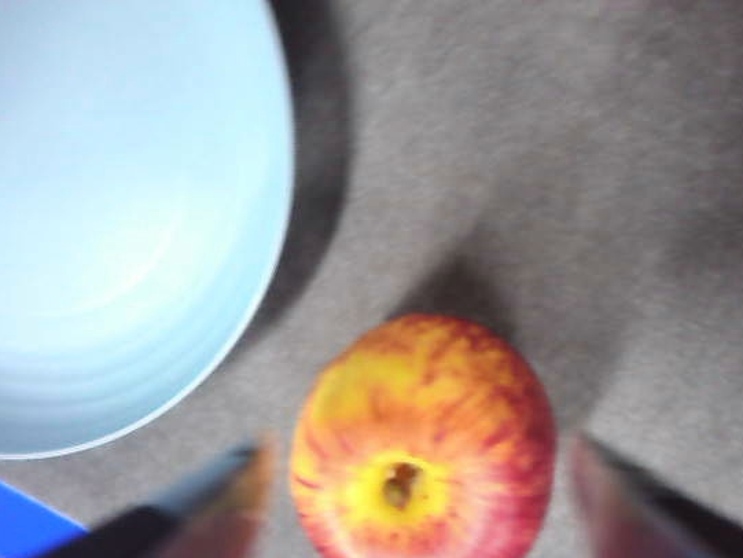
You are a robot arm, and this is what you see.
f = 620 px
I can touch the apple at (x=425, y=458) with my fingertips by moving 0.1 cm to the right, 0.3 cm down and 0.0 cm back.
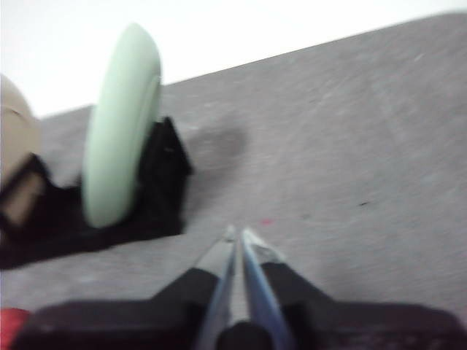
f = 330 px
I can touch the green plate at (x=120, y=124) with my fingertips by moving 8.7 cm to the left, 1.9 cm up and 12.6 cm forward.
